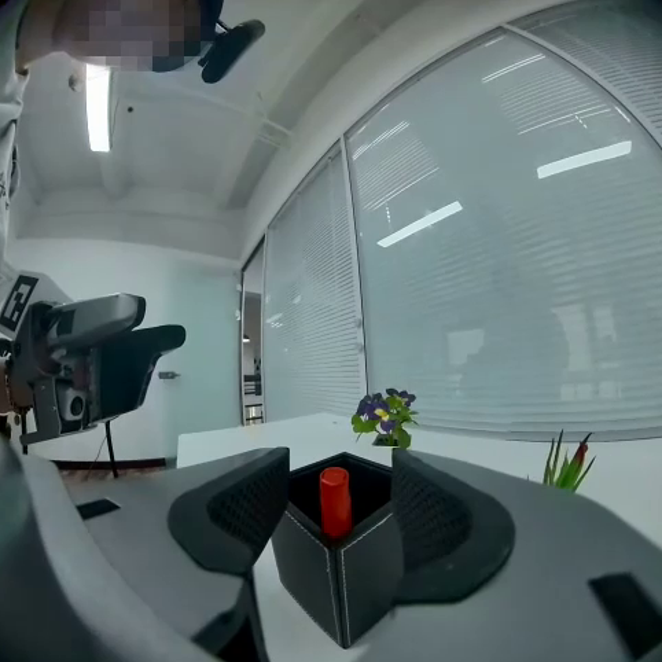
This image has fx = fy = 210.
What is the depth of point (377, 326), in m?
0.74
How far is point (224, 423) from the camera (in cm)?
212.5
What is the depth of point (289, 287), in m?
1.30
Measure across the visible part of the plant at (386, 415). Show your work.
Actual size: about 10.7 cm
Opposite edges: (357, 409), (416, 422)
Size in the image = sqrt((416 - 357)^2 + (422 - 409)^2) = 60 px
